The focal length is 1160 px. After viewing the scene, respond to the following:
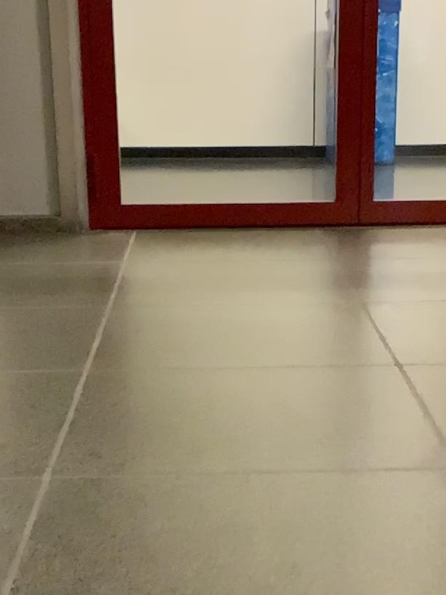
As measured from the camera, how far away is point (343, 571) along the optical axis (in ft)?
5.35

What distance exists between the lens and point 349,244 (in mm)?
4258

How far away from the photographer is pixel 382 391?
2469 millimetres

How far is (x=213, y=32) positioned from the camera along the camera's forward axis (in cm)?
468

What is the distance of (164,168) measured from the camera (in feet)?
15.8

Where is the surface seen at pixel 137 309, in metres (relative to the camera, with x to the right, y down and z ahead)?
(-0.24, 0.04, 3.24)

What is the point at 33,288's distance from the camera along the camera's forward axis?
3527 mm

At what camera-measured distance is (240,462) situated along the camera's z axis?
206 cm

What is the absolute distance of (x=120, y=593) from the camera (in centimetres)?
157

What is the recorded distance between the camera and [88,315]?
10.4 feet
